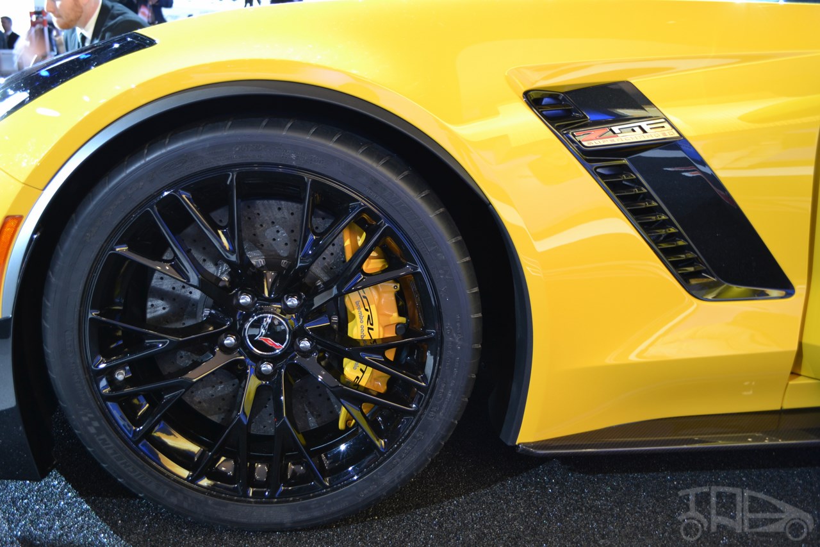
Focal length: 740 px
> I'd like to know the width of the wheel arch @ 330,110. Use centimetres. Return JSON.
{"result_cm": 71.0}
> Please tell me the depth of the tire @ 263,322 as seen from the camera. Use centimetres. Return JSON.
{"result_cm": 115.1}
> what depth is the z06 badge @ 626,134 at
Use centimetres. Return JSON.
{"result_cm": 108.3}
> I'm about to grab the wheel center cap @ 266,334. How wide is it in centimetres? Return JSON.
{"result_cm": 7.3}
